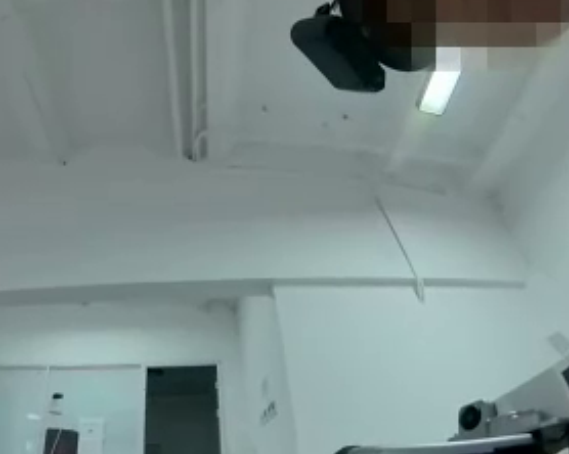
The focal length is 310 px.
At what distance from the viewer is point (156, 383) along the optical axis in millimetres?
3789

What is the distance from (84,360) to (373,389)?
360.1cm

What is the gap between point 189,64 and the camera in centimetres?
244.2

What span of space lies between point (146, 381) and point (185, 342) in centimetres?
76.3

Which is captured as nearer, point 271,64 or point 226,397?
point 271,64

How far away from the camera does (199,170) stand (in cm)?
289.4

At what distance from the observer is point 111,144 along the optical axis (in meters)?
2.912

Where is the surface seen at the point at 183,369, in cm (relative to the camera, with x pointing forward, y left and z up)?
(366.3, 132.1, -187.5)

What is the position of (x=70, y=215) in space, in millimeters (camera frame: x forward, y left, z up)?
(2271, 1765, 194)

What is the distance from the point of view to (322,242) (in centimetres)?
254.9

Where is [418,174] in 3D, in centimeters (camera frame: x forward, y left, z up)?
(343.8, -142.1, 58.9)

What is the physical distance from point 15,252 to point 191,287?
4.951 feet

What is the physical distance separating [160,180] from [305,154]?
1.422 metres

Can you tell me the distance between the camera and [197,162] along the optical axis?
116.92 inches

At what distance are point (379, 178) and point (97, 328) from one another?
400.1cm

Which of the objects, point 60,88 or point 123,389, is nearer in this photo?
point 60,88

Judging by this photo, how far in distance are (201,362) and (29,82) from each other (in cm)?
369.3

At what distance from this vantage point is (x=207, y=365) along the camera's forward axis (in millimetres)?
3686

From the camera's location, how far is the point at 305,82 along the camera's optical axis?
2851 mm

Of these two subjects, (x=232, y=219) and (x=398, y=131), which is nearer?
(x=232, y=219)

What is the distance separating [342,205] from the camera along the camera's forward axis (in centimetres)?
292.6
